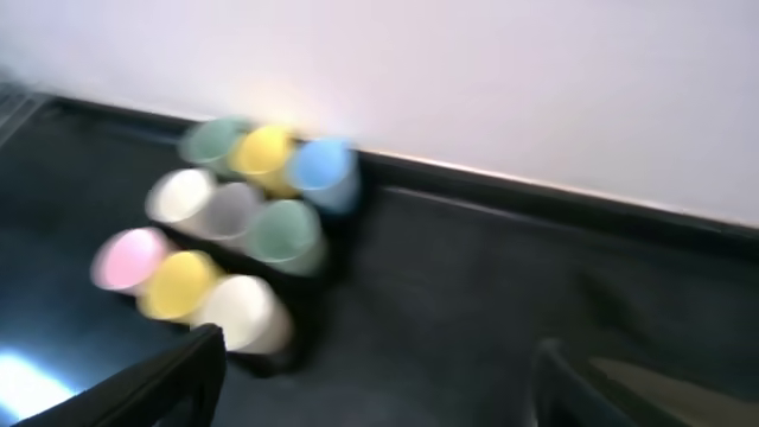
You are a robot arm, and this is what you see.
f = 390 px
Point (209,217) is 85 mm above the work surface.
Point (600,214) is 25 mm above the work surface.
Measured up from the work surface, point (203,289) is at 84 mm.
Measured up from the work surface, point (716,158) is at 116 mm.
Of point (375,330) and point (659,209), point (659,209) is higher.
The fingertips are 331 mm off the work surface.
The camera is 430 mm above the work surface.
